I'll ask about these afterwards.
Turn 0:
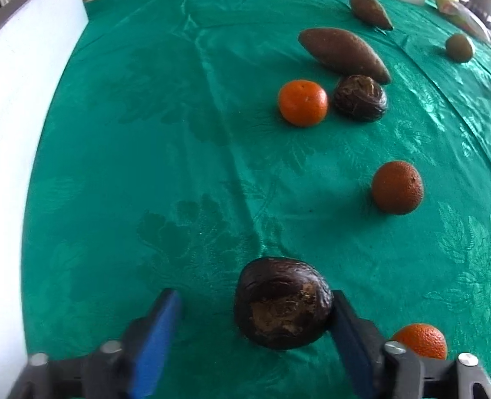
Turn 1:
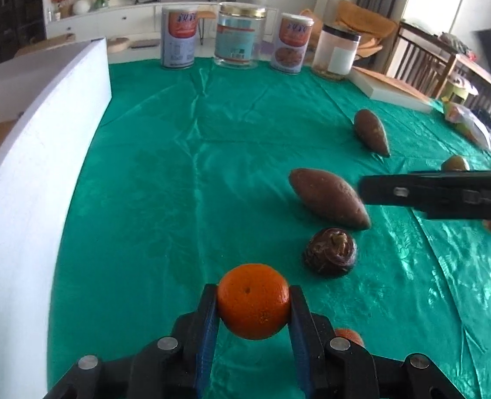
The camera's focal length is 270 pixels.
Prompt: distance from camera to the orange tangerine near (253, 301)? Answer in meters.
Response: 0.102

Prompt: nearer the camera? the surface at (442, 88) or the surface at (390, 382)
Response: surface at (390, 382)

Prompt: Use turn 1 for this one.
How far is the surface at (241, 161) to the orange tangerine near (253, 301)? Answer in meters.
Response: 0.196

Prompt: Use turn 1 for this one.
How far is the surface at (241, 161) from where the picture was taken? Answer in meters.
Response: 0.281

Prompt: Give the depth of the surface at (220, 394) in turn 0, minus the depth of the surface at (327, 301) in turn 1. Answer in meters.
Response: -0.086

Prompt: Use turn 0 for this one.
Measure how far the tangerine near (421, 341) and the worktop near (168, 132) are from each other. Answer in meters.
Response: 0.190

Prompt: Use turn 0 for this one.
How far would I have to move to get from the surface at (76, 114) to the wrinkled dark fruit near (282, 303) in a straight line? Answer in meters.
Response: 0.211

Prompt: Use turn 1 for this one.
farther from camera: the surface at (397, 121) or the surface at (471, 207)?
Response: surface at (397, 121)

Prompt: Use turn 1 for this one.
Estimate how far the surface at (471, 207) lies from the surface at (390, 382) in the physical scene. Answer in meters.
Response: 0.088

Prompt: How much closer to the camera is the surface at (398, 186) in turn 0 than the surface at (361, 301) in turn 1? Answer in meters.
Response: 0.059

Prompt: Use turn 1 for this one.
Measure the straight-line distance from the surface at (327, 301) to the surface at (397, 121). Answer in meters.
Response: 0.412

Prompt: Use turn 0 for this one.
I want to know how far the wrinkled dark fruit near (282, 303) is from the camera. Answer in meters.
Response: 0.097

